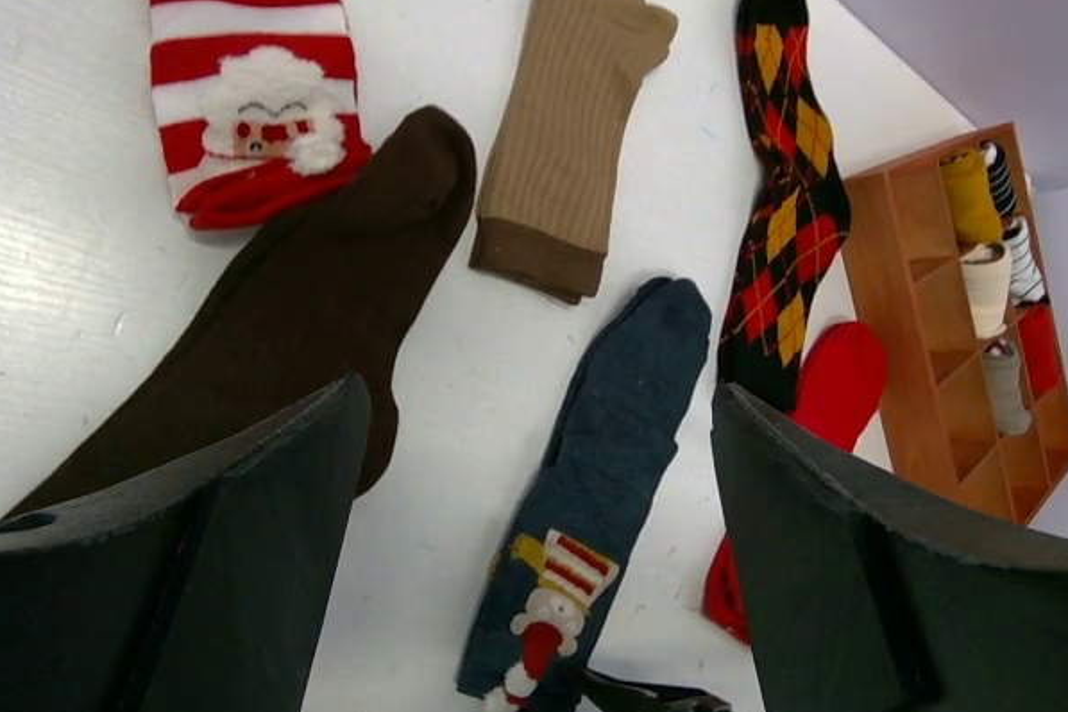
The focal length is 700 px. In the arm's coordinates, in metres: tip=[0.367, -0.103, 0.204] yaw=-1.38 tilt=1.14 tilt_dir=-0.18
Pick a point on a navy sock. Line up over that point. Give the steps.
Navy sock: pixel (564, 551)
Going straight down, the gripper lands at: (281, 400)
Gap right in the image ≈ 0.145 m
Gap up in the image ≈ -0.076 m
Image right, in the arm's axes = (cos(yaw), sin(yaw)) = (cos(-1.38), sin(-1.38)) = (0.190, -0.982)
Image up, in the arm's axes = (-sin(yaw), cos(yaw)) = (0.982, 0.190)
Move = gap right × image right + gap up × image up = 0.145 × (0.190, -0.982) + (-0.076) × (0.982, 0.190) = (-0.047, -0.157) m
Target = tip + move = (0.367, -0.103) + (-0.047, -0.157) = (0.320, -0.260) m
Length of the move = √((-0.047)² + (-0.157)²) = 0.164 m
Lined up to begin with (within 0.02 m)? 0.164 ≥ 0.02, so no
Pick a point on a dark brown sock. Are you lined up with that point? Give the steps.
Dark brown sock: pixel (319, 301)
Going straight down, the gripper lands at: (281, 400)
Gap right in the image ≈ 0.010 m
Gap up in the image ≈ 0.042 m
Image right, in the arm's axes = (cos(yaw), sin(yaw)) = (cos(-1.38), sin(-1.38)) = (0.190, -0.982)
Image up, in the arm's axes = (-sin(yaw), cos(yaw)) = (0.982, 0.190)
Move = gap right × image right + gap up × image up = 0.010 × (0.190, -0.982) + 0.042 × (0.982, 0.190) = (0.043, -0.002) m
Target = tip + move = (0.367, -0.103) + (0.043, -0.002) = (0.410, -0.105) m
Length of the move = √(0.043² + (-0.002)²) = 0.043 m
Lined up (within 0.02 m)? 0.043 ≥ 0.02, so no
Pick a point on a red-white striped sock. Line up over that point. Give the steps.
Red-white striped sock: pixel (251, 54)
Going straight down, the gripper lands at: (281, 400)
Gap right in the image ≈ -0.028 m
Gap up in the image ≈ 0.137 m
Image right, in the arm's axes = (cos(yaw), sin(yaw)) = (cos(-1.38), sin(-1.38)) = (0.190, -0.982)
Image up, in the arm's axes = (-sin(yaw), cos(yaw)) = (0.982, 0.190)
Move = gap right × image right + gap up × image up = -0.028 × (0.190, -0.982) + 0.137 × (0.982, 0.190) = (0.129, 0.054) m
Target = tip + move = (0.367, -0.103) + (0.129, 0.054) = (0.496, -0.049) m
Length of the move = √(0.129² + 0.054²) = 0.140 m
Lined up to begin with (within 0.02 m)? 0.140 ≥ 0.02, so no
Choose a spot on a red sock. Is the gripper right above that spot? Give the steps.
Red sock: pixel (847, 367)
Going straight down, the gripper lands at: (281, 400)
Gap right in the image ≈ 0.398 m
Gap up in the image ≈ 0.030 m
Image right, in the arm's axes = (cos(yaw), sin(yaw)) = (cos(-1.38), sin(-1.38)) = (0.190, -0.982)
Image up, in the arm's axes = (-sin(yaw), cos(yaw)) = (0.982, 0.190)
Move = gap right × image right + gap up × image up = 0.398 × (0.190, -0.982) + 0.030 × (0.982, 0.190) = (0.105, -0.385) m
Target = tip + move = (0.367, -0.103) + (0.105, -0.385) = (0.472, -0.488) m
Length of the move = √(0.105² + (-0.385)²) = 0.399 m
Lined up (within 0.02 m)? 0.399 ≥ 0.02, so no
